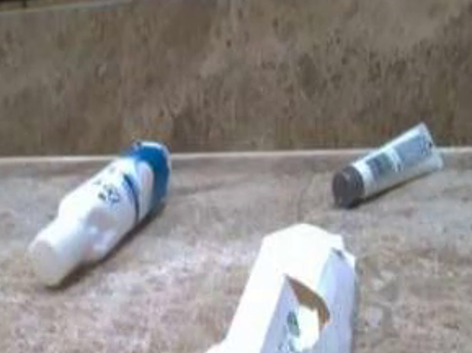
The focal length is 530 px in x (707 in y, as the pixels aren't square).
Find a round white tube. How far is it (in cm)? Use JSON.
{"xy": [100, 210], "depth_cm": 35.8}
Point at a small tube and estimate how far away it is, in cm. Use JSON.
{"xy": [386, 164], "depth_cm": 41.2}
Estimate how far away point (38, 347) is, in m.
0.286
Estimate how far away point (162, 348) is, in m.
0.273
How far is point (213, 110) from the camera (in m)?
0.530
